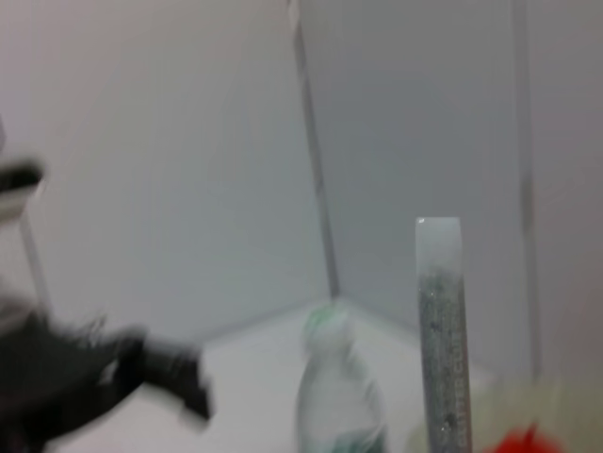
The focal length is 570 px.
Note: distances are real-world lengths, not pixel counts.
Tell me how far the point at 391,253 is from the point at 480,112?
265mm

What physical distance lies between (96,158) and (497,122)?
514mm

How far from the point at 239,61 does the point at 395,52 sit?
0.28 metres

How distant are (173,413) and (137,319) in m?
0.18

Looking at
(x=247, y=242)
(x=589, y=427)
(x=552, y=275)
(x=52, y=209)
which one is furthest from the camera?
(x=247, y=242)

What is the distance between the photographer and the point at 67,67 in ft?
2.44

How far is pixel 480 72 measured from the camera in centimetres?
56.3

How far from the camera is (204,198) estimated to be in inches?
33.63

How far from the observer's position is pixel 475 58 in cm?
56.6

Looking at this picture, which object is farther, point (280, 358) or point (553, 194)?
point (280, 358)

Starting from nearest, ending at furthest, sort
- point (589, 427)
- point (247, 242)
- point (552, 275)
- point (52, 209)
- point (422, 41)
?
point (589, 427)
point (552, 275)
point (422, 41)
point (52, 209)
point (247, 242)

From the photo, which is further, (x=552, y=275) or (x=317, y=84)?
(x=317, y=84)

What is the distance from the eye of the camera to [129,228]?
31.51 inches

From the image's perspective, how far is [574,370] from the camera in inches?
21.66

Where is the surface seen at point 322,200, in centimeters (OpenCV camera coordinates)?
(2.5, -4.5, 93.9)

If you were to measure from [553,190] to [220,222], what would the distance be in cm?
50.0

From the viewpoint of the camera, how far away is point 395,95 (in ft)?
2.29

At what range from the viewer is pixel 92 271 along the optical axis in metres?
0.78

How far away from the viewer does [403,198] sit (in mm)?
729

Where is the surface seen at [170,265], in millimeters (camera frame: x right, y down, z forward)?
(-201, 55, 836)

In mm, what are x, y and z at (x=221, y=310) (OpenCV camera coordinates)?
(-134, 129, 888)

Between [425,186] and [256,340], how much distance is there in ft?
1.18

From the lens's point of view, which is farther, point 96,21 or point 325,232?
point 325,232
